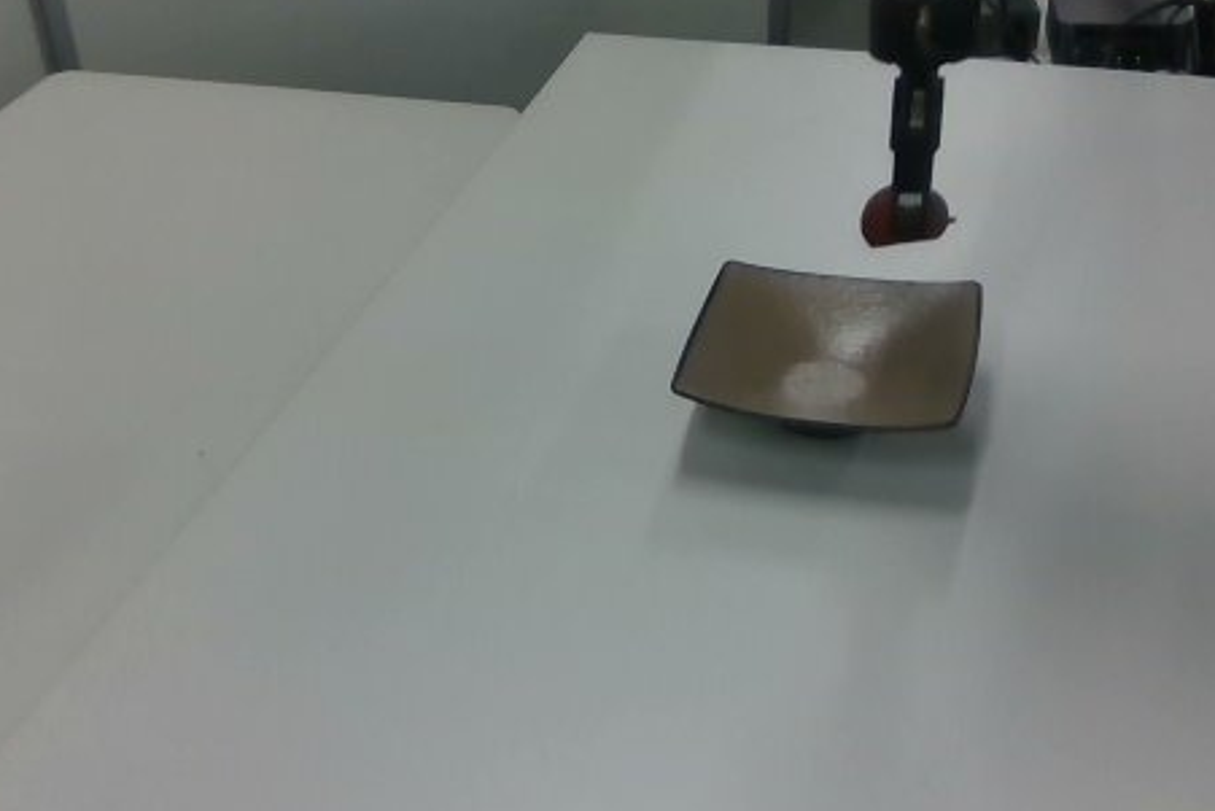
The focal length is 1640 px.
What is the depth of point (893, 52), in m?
1.132
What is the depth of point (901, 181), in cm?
115.8
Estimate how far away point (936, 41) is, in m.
1.118
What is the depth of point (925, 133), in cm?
112.2
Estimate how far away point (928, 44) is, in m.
1.119
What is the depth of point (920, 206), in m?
1.184
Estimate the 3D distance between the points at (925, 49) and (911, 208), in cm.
11.8
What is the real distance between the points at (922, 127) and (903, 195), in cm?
7.2
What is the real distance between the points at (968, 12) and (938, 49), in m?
0.031
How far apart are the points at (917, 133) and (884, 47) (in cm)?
6.6
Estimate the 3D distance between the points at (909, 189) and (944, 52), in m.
0.101
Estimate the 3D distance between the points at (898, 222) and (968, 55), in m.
0.129
